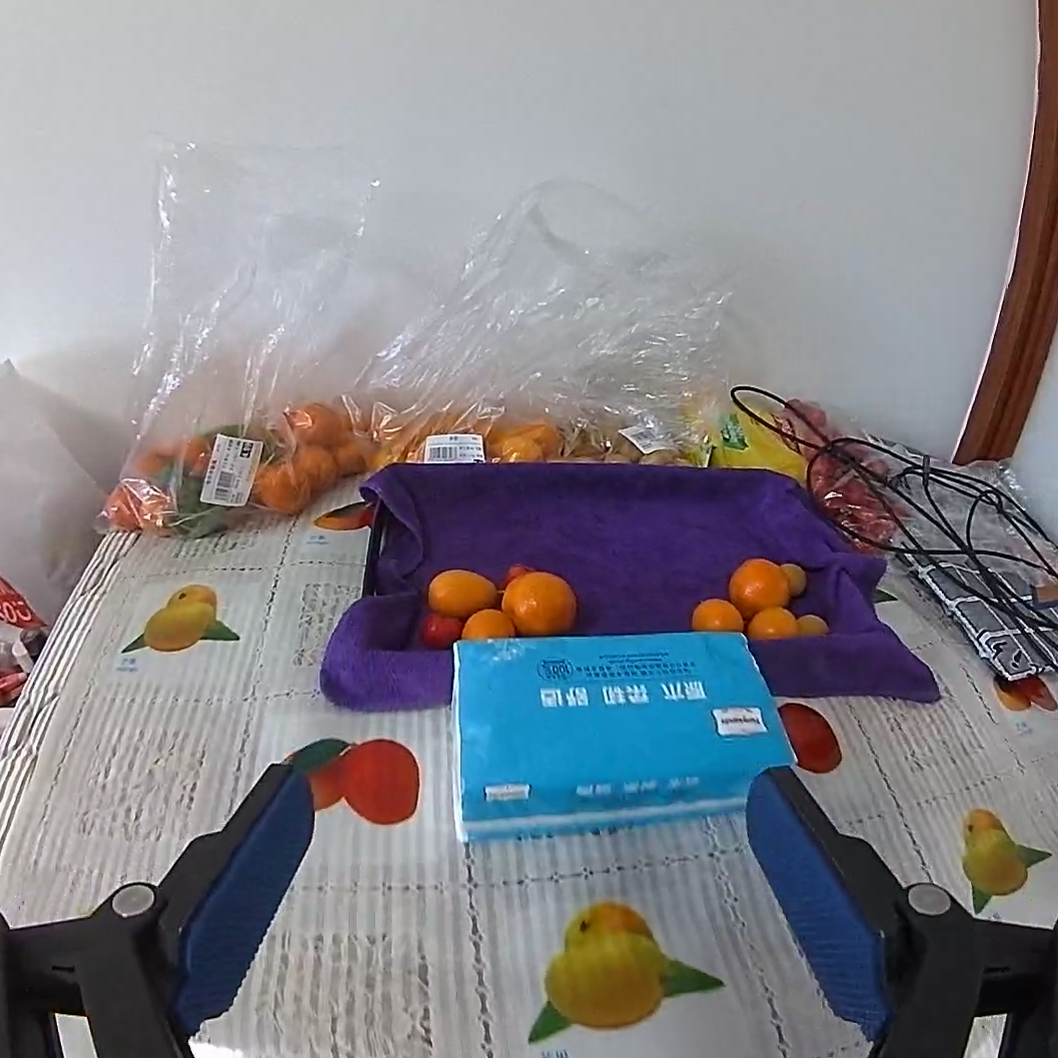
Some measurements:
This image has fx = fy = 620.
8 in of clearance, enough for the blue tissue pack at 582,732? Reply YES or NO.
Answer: YES.
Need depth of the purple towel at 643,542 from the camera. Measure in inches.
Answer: 18.5 in.
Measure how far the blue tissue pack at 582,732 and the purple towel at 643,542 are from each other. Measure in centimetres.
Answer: 24.0 cm.
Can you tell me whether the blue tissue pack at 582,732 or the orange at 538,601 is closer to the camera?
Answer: The blue tissue pack.
